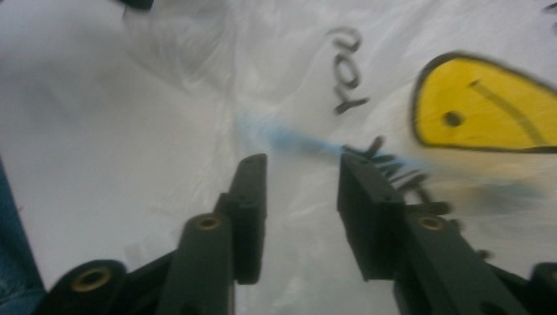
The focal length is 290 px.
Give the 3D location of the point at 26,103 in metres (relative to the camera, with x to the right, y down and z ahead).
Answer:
(-0.218, -0.047, 0.246)

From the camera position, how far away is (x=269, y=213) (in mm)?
172

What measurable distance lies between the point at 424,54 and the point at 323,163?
5.63 inches

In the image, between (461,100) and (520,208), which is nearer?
(520,208)

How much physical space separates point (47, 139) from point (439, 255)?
269 millimetres

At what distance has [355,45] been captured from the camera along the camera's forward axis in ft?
0.842

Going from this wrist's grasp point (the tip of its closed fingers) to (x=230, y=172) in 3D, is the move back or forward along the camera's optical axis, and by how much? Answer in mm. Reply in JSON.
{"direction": "forward", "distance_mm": 79}

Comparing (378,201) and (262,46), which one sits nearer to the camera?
(378,201)

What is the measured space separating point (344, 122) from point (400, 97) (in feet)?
0.164

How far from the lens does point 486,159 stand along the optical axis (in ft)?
0.595

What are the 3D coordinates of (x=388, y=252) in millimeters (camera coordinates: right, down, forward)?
(29, 25, 76)

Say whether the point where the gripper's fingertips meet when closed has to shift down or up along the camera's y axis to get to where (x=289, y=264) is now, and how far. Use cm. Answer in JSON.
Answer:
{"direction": "down", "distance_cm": 5.1}

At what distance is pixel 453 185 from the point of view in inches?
6.80

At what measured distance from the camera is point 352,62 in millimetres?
244

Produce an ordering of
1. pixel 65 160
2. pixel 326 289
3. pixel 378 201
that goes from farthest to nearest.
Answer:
pixel 65 160 → pixel 326 289 → pixel 378 201

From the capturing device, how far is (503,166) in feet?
0.583

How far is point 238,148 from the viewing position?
0.202 metres

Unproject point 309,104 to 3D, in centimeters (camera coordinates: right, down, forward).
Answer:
(2.4, -4.1, 22.1)

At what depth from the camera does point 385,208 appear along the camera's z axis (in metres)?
0.074

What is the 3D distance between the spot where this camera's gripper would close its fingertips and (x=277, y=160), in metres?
0.082

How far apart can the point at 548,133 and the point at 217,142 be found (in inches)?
8.82

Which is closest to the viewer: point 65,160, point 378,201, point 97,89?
point 378,201

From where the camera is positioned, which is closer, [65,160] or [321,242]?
[321,242]

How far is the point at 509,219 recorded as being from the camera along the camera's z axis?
0.159m

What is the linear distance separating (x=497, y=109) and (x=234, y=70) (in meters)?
0.205

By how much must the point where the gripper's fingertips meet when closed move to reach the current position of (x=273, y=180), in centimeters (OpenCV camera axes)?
(-1.2, 0.8, 7.3)

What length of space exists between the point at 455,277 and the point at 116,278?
66 mm
